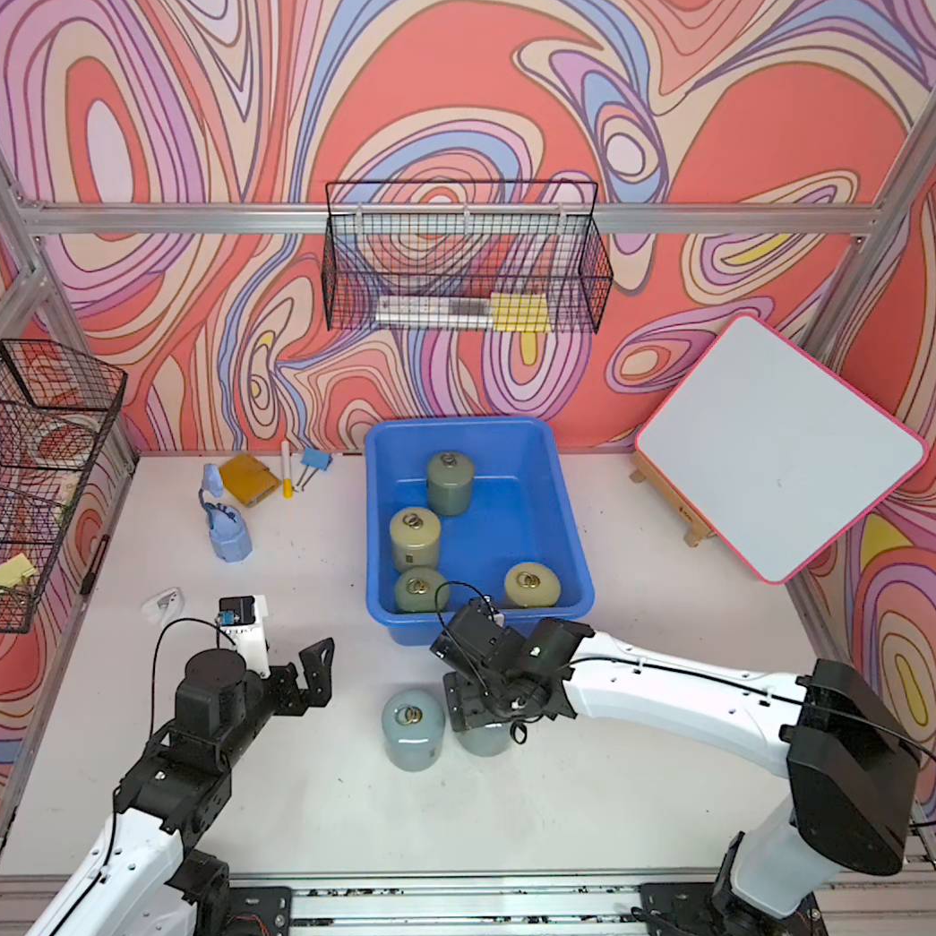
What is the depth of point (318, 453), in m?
1.232
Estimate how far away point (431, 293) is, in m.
1.029
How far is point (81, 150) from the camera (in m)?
0.853
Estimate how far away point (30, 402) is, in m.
0.902
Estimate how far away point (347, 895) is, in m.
0.781
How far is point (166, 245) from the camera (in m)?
0.956
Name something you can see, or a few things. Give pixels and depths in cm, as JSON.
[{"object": "yellow-green tea canister", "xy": [526, 585], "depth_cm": 93.0}, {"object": "blue plastic basket", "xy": [519, 551], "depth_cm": 106.9}, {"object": "olive green tea canister", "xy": [415, 533], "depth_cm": 99.9}, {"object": "white board pink frame", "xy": [768, 470], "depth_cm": 98.8}, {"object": "yellow sponge in basket", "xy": [16, 569], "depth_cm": 72.7}, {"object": "blue spray bottle", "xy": [227, 535], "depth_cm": 102.3}]
